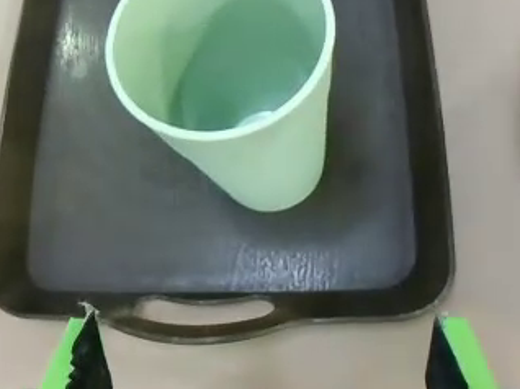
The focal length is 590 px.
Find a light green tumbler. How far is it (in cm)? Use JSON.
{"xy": [221, 36], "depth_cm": 28.5}
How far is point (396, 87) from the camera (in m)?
0.363
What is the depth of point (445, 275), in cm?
30.6
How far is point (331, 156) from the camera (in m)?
0.356
